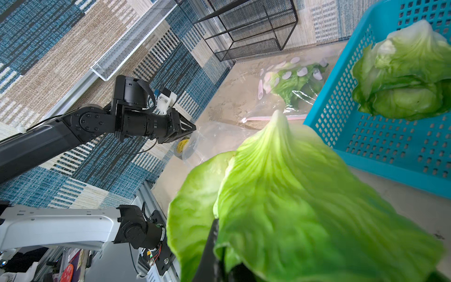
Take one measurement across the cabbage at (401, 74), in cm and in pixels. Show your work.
Physical size ~ 15.5 cm
Edge pixels: (401, 29), (401, 118)
Size in pixels = 118 - 29 = 89 px
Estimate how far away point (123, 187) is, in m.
0.70
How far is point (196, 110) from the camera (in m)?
0.84
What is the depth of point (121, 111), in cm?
34.6
